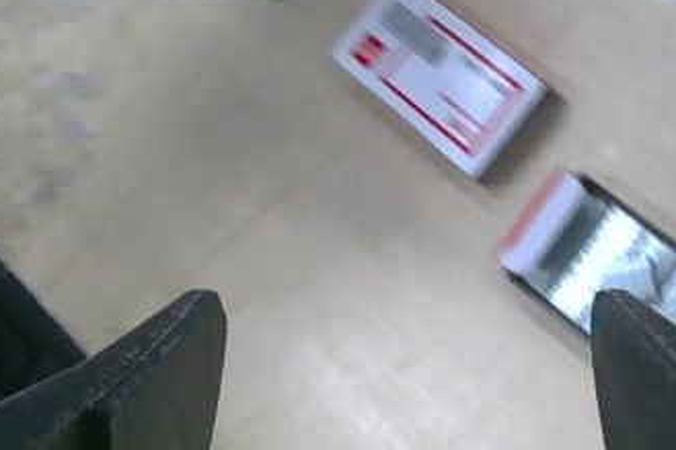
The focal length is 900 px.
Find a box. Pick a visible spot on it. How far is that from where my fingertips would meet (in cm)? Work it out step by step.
Where the fingertips would meet: at (405, 309), depth ≈ 15.0 cm
Box: at (426, 60), depth ≈ 28.8 cm
Ahead = object depth - fingertip depth = 28.8 - 15.0 = 13.8 cm
Right of the fingertips ≈ 0.5 cm
Down from the fingertips ≈ -6.6 cm
Distance = √(ahead² + right² + down²) = √(13.8² + 0.5² + (-6.6)²) = 15.3 cm
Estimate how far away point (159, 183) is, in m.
0.344
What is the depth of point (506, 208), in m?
0.286
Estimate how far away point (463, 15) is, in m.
0.303
